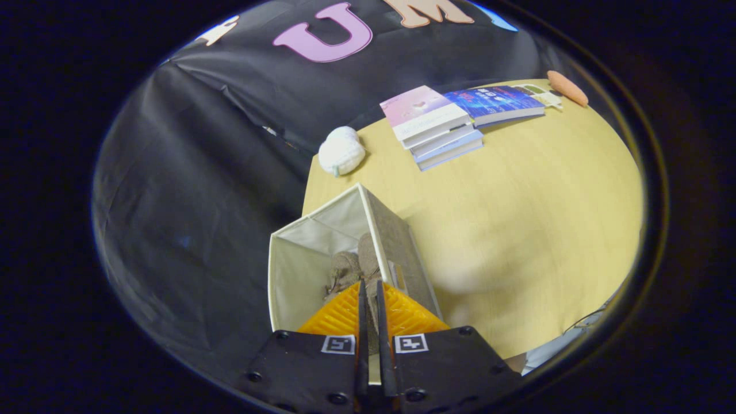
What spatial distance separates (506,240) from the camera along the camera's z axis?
0.872 feet

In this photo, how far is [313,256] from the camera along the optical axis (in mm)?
351

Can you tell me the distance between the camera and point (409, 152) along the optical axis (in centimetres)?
48.1

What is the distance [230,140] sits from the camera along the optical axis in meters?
0.491

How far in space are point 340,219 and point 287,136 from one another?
0.711 meters

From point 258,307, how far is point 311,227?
0.434 metres

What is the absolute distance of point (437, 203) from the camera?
37.4 centimetres

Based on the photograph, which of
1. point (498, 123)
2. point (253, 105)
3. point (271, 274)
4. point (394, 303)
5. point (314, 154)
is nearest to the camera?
point (394, 303)

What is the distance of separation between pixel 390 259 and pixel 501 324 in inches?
9.70

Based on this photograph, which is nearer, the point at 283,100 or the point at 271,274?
the point at 271,274

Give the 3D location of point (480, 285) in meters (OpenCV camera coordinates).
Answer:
(0.179, 0.136, 0.258)

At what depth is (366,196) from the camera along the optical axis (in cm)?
22.8

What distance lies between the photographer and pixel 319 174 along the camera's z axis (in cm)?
64.9

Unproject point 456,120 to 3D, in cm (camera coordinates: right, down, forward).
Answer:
(17.3, -22.5, 31.9)

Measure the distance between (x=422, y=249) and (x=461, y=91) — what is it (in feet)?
1.733

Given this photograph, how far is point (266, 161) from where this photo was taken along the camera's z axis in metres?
0.640

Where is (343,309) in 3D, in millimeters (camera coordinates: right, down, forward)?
(-19, 67, 102)

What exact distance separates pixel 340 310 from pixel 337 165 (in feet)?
1.533

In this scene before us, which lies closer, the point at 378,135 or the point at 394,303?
the point at 394,303

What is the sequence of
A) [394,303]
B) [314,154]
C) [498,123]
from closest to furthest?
[394,303] < [498,123] < [314,154]

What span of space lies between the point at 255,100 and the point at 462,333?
3.083ft

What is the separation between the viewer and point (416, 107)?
0.395 metres

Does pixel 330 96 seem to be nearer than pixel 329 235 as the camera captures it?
No
